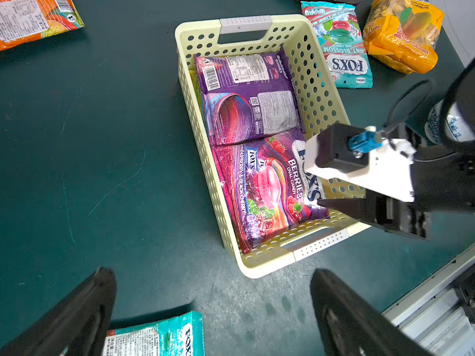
> vertical offset, wrist-cam image, gripper line to the purple packet at pixel (248, 99)
Give it in mm.
26 up
> From the fingertips, how far forward (along the gripper axis) is the purple packet at pixel (248, 99), in mm? Digits only.
244
> Estimate the left/right move needed to align the gripper with the purple packet at pixel (248, 99). Give it in mm.
50 right
